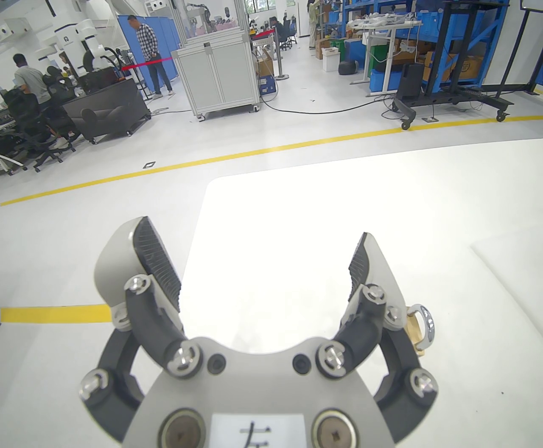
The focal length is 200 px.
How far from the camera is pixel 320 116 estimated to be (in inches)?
93.77

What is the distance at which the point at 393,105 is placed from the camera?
223.7 centimetres

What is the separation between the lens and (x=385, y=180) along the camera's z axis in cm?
38.1

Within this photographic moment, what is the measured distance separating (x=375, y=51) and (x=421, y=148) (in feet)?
6.909

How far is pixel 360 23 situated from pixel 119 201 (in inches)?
137.17

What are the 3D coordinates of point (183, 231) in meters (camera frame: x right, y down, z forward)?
(-0.567, 0.047, 1.415)

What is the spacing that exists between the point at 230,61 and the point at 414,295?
3.171m

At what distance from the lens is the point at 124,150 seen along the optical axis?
2671mm

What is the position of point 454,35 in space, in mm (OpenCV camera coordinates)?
(1996, -1977, 1812)

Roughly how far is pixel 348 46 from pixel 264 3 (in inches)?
154.74

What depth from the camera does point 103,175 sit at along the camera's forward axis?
2277 millimetres

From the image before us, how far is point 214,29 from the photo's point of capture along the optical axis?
7.978ft

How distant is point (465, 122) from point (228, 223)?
2716 mm

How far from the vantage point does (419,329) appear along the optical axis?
7.93 inches

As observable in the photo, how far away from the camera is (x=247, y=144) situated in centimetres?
216.1

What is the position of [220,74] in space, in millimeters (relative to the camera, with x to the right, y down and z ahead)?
(-571, -1965, 2583)

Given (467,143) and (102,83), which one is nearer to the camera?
(467,143)

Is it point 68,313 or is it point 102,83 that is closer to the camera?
point 68,313

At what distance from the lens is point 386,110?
2244mm

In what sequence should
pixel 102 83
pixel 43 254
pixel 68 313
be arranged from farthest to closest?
pixel 102 83 > pixel 43 254 > pixel 68 313

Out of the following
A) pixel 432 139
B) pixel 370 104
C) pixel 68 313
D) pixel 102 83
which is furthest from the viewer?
pixel 102 83

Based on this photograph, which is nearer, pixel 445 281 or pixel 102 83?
pixel 445 281

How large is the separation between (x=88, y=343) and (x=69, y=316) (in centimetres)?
26.6
